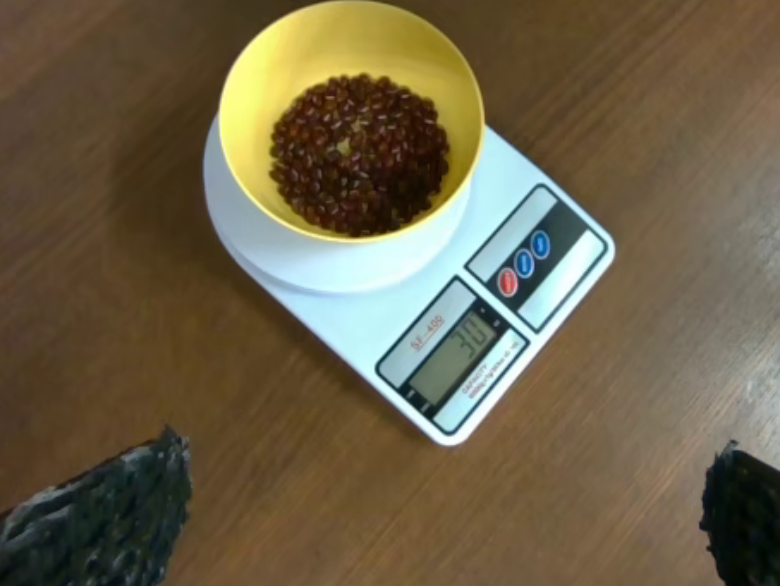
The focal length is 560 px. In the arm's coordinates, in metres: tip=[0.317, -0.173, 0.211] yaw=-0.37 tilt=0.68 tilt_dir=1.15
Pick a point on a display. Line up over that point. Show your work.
Display: at (468, 341)
Going straight down, the gripper lands at: (437, 429)
Error right in the image ~ 0.015 m
Error up in the image ~ 0.047 m
Image right, in the arm's axes = (cos(yaw), sin(yaw)) = (cos(-0.37), sin(-0.37)) = (0.932, -0.362)
Image up, in the arm's axes = (-sin(yaw), cos(yaw)) = (0.362, 0.932)
Move = error right * image right + error up * image up = 0.015 * (0.932, -0.362) + 0.047 * (0.362, 0.932) = (0.031, 0.038) m
Target = tip + move = (0.317, -0.173) + (0.031, 0.038) = (0.348, -0.135) m
Distance to move = sqrt(0.031**2 + 0.038**2) = 0.049 m
Lined up to begin with (within 0.02 m)? 0.049 >= 0.02, so no
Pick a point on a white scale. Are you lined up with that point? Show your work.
White scale: at (438, 305)
Going straight down, the gripper lands at: (437, 429)
Error right in the image ~ -0.001 m
Error up in the image ~ 0.065 m
Image right, in the arm's axes = (cos(yaw), sin(yaw)) = (cos(-0.37), sin(-0.37)) = (0.932, -0.362)
Image up, in the arm's axes = (-sin(yaw), cos(yaw)) = (0.362, 0.932)
Move = error right * image right + error up * image up = -0.001 * (0.932, -0.362) + 0.065 * (0.362, 0.932) = (0.023, 0.061) m
Target = tip + move = (0.317, -0.173) + (0.023, 0.061) = (0.340, -0.112) m
Distance to move = sqrt(0.023**2 + 0.061**2) = 0.065 m
Lined up (within 0.02 m)? 0.065 >= 0.02, so no
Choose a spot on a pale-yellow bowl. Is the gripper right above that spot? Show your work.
Pale-yellow bowl: at (339, 38)
Going straight down, the gripper lands at: (437, 429)
Error right in the image ~ -0.054 m
Error up in the image ~ 0.192 m
Image right, in the arm's axes = (cos(yaw), sin(yaw)) = (cos(-0.37), sin(-0.37)) = (0.932, -0.362)
Image up, in the arm's axes = (-sin(yaw), cos(yaw)) = (0.362, 0.932)
Move = error right * image right + error up * image up = -0.054 * (0.932, -0.362) + 0.192 * (0.362, 0.932) = (0.019, 0.198) m
Target = tip + move = (0.317, -0.173) + (0.019, 0.198) = (0.336, 0.025) m
Distance to move = sqrt(0.019**2 + 0.198**2) = 0.199 m
Lined up (within 0.02 m)? 0.199 >= 0.02, so no
